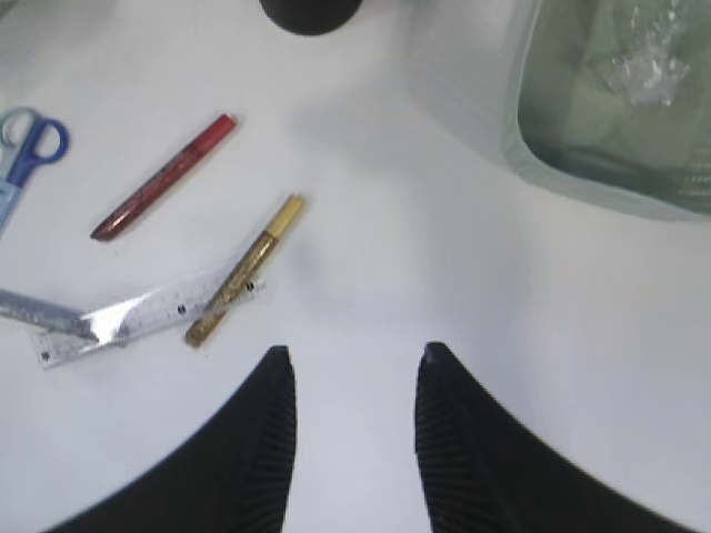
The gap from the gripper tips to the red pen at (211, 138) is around 305 mm.
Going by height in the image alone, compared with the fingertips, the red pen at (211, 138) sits higher.
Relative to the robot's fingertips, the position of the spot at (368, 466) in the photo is lower.
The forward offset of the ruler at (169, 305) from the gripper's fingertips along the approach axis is 238 mm.
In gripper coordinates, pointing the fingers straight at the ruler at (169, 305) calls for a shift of 125 mm left and 126 mm down.
